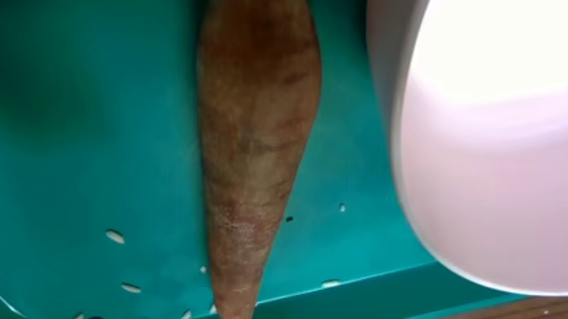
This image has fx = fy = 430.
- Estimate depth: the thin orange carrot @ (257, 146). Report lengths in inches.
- 3.5 inches
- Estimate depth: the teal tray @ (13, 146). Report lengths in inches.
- 4.3 inches
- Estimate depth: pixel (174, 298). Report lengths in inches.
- 6.1 inches
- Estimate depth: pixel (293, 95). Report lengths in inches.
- 3.3 inches
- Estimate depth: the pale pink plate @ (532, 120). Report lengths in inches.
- 5.0 inches
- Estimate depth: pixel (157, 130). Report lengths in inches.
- 4.5 inches
